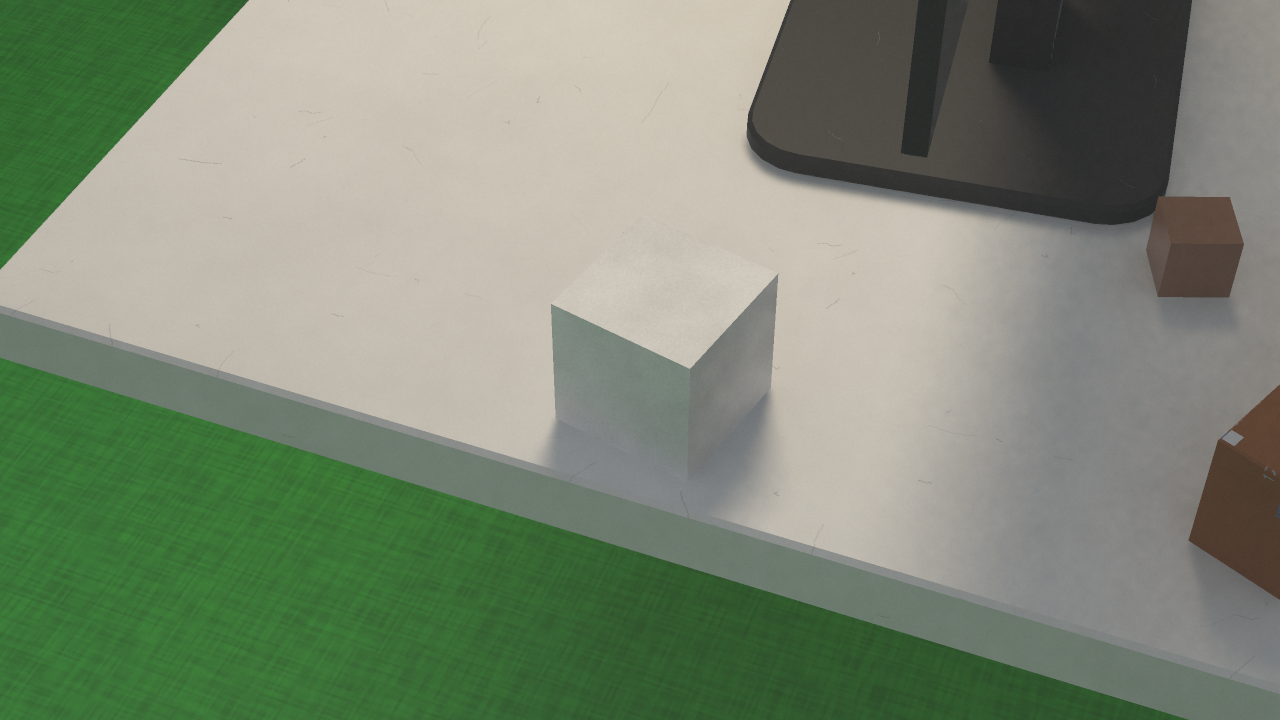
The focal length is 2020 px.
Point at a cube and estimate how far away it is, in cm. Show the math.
Location: (1194, 247)
Endpoints: (1194, 296), (1195, 197)
Apparent span = √((1195 − 1194)² + (296 − 197)²) = 99 px
True span ≈ 3.7 cm
Depth = focal length × true span / apparent span = 2020 × 3.7 / 99 = 75.5 cm
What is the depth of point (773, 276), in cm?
68.8
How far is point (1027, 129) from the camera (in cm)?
81.9
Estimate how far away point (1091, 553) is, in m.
0.674
